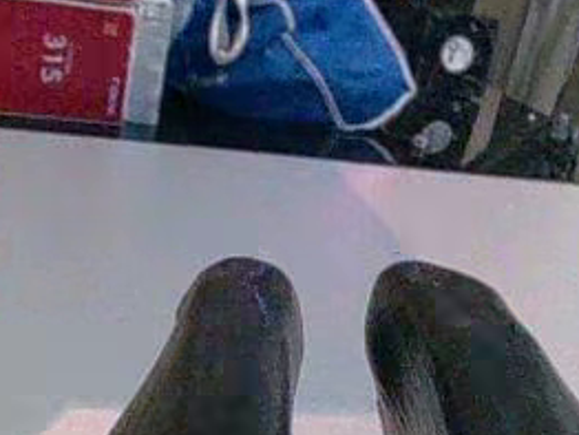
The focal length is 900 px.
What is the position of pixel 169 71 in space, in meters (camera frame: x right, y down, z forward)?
(-0.112, -0.135, 0.838)

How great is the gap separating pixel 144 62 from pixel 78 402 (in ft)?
1.456

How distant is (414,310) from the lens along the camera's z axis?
8.8 cm

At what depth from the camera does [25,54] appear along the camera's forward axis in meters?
0.736

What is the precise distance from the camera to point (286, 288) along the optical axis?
9.8 centimetres

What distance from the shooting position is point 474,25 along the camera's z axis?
1.128 m

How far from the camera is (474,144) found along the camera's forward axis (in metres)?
1.189

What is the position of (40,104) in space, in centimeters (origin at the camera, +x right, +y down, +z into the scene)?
(-21.0, -9.5, 75.5)

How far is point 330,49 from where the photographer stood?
88.5 cm

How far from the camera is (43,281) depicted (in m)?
0.492

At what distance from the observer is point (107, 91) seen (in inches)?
30.35

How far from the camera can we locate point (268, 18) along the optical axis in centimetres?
84.1

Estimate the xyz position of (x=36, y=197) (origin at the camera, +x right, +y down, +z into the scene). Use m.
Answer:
(-0.169, -0.013, 0.600)
